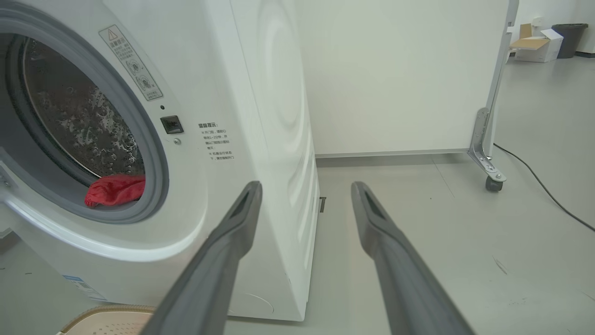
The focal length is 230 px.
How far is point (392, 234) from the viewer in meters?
0.079

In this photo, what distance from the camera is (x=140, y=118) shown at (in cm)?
26.7

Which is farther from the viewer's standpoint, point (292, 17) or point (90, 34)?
point (292, 17)

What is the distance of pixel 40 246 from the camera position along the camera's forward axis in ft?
1.491

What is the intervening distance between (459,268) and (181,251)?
62.6 centimetres

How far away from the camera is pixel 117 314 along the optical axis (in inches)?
17.21

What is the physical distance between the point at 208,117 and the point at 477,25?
830mm

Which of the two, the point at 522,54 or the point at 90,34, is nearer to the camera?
the point at 90,34

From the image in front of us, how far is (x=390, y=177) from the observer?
880mm

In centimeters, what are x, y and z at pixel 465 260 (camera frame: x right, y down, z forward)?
(43.0, 19.6, 55.7)

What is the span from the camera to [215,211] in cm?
31.0

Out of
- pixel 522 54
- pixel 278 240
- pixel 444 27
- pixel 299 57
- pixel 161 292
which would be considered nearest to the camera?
pixel 278 240

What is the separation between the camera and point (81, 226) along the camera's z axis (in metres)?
0.418

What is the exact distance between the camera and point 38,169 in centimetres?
37.7

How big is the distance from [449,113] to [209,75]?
2.761 feet

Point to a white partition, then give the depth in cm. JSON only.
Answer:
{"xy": [395, 74], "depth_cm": 73.4}

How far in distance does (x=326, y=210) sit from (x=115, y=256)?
1.906 feet

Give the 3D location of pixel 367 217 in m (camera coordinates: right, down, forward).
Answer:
(0.028, 0.013, 0.088)

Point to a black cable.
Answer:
[550,195]
